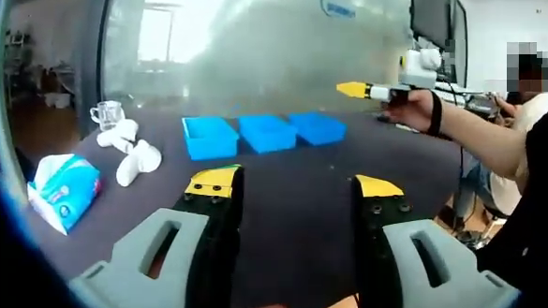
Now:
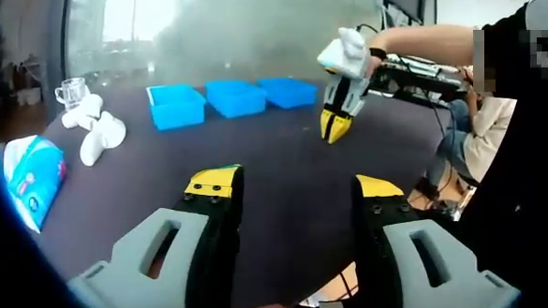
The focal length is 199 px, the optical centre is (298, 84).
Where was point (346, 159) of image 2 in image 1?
hidden
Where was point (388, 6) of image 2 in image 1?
[418, 38]
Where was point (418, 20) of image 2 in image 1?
[448, 48]
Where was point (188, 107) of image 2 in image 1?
[222, 141]
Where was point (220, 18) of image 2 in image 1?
[254, 52]
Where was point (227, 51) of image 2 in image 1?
[260, 85]
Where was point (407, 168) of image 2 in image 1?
[424, 207]
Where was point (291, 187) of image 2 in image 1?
[312, 223]
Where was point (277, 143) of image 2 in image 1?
[304, 180]
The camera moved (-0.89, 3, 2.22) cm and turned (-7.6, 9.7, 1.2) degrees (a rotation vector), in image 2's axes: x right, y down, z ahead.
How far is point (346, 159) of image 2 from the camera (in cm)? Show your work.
In image 1: hidden, so can't triangulate
Estimated depth ≈ 30.6 cm
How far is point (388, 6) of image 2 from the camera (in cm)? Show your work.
In image 1: (418, 38)
Lens distortion: too large to triangulate
Estimated depth ≈ 88.6 cm
